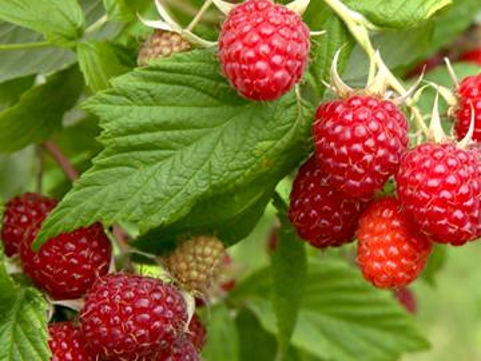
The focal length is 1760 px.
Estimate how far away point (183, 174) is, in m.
0.373
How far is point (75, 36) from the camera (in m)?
0.397
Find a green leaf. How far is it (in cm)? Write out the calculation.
Location: (178, 145)
Edge pixels: (36, 241), (303, 102)
Apparent size = sqrt((303 - 36)**2 + (241 - 102)**2) = 301 px
Physical size ~ 6.5 cm
Depth = focal length * physical size / apparent size = 1760 * 6.5 / 301 = 38.0 cm
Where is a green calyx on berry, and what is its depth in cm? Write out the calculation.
Location: (174, 27)
Edge pixels: (139, 16), (213, 46)
Apparent size = sqrt((213 - 139)**2 + (46 - 16)**2) = 80 px
Physical size ~ 1.7 cm
Depth = focal length * physical size / apparent size = 1760 * 1.7 / 80 = 37.4 cm
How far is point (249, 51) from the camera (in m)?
0.362
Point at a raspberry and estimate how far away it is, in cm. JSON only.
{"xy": [263, 48], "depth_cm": 36.2}
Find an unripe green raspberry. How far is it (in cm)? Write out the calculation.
Location: (197, 262)
Edge pixels: (175, 278), (222, 244)
Apparent size = sqrt((222 - 175)**2 + (278 - 244)**2) = 58 px
Physical size ~ 1.3 cm
Depth = focal length * physical size / apparent size = 1760 * 1.3 / 58 = 39.4 cm
